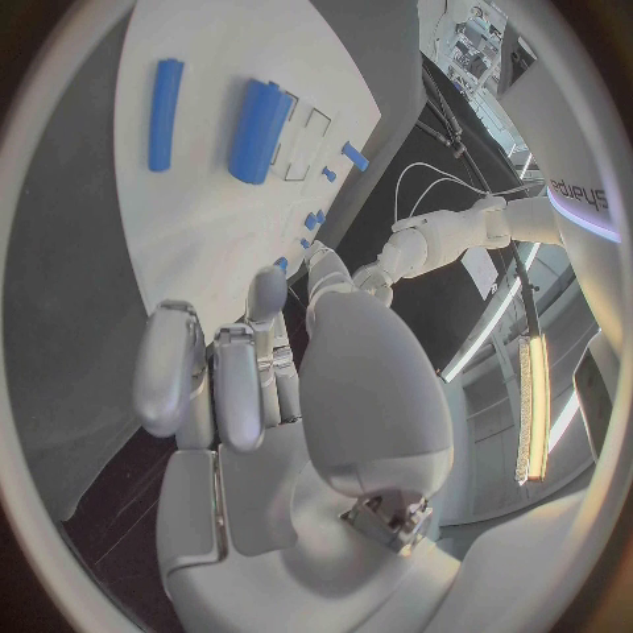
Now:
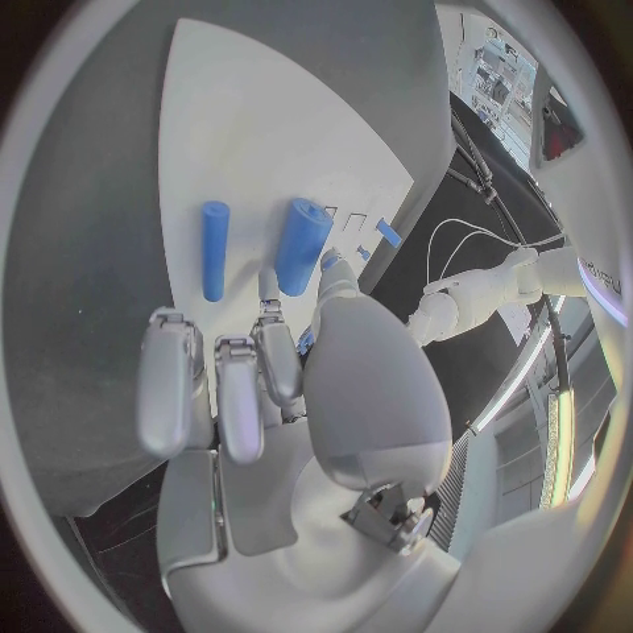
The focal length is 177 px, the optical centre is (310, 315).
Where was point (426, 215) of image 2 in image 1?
[395, 163]
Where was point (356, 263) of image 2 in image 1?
[322, 187]
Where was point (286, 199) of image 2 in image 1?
[245, 78]
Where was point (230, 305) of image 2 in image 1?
[178, 195]
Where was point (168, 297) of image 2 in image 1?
[109, 170]
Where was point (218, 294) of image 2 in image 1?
[162, 156]
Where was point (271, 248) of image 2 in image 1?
[225, 129]
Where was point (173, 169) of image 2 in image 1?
out of view
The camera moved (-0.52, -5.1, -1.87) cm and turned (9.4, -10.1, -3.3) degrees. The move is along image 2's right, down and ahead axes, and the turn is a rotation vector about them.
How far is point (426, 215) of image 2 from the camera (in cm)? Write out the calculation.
Match in image 1: (395, 163)
Lens distortion: too large to triangulate
Depth: about 59.5 cm
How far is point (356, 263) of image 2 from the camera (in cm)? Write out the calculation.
Match in image 1: (322, 187)
Lens distortion: too large to triangulate
Depth: about 31.2 cm
